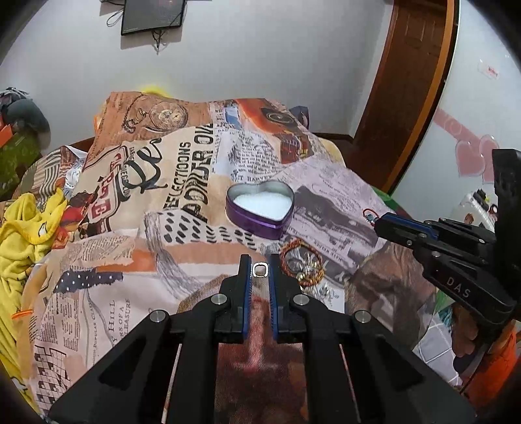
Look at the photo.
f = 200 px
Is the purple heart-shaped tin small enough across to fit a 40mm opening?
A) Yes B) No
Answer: B
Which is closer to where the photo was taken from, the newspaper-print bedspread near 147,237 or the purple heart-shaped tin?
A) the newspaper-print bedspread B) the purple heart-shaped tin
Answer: A
